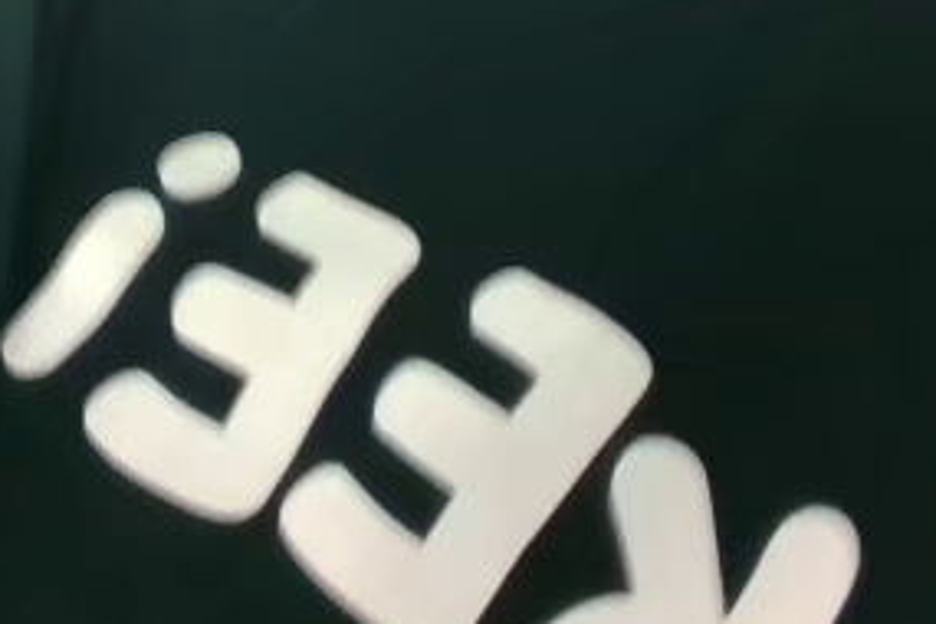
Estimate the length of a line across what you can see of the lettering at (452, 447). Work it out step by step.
Physical size ≈ 3.3 cm
Edges: (377, 392), (550, 518)
Size in the image = √((550 − 377)² + (518 − 392)²) = 214 px
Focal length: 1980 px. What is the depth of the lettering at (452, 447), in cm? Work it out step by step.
Depth = focal length × physical size / size in the image = 1980 × 3.3 / 214 = 30.5 cm
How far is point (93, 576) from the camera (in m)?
0.300
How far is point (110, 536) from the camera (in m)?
0.303
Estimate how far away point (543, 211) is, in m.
0.307
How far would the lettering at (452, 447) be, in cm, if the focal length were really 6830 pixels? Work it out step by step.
Depth = focal length × physical size / size in the image = 6830 × 3.3 / 214 = 105.3 cm
